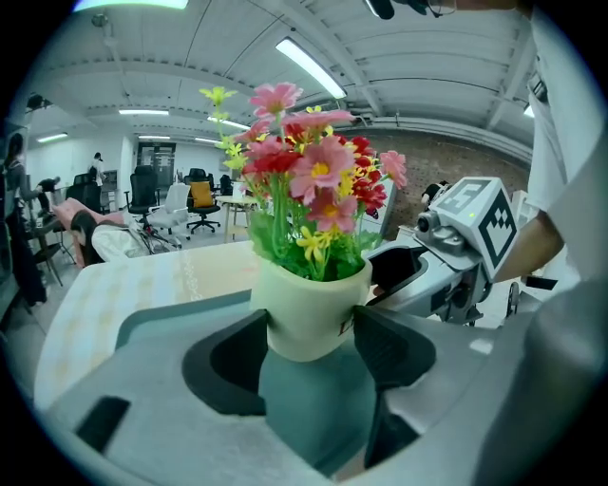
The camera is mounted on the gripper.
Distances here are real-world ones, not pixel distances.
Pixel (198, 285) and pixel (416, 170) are 8.8 ft apart.
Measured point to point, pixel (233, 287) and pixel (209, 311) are 0.2 ft apart.
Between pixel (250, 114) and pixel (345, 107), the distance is 7.1 ft.
